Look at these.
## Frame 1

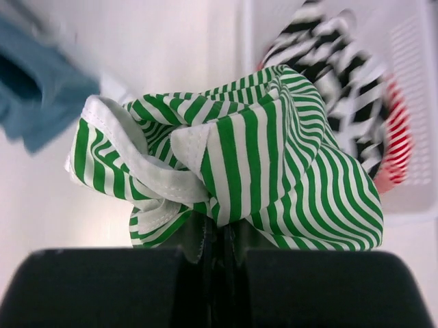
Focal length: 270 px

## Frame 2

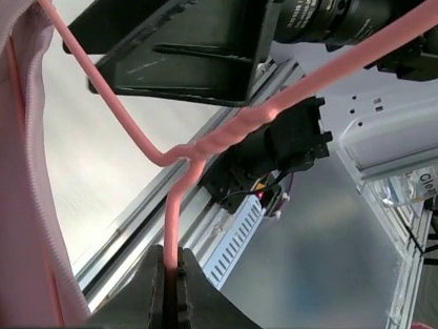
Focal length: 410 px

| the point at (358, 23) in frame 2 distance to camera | 270 millimetres |
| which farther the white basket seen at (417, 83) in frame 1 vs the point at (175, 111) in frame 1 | the white basket seen at (417, 83) in frame 1 |
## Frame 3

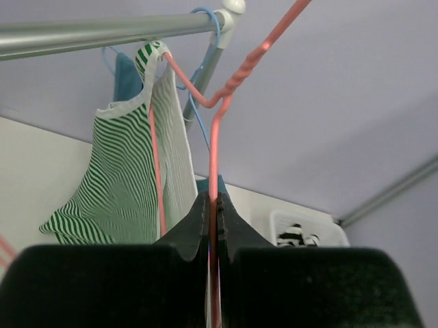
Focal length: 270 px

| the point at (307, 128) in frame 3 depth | 705 millimetres |
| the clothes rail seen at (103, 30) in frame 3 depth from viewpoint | 198 millimetres |
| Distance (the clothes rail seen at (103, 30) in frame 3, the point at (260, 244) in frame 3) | 199 millimetres |
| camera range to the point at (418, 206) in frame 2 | 1092 millimetres |
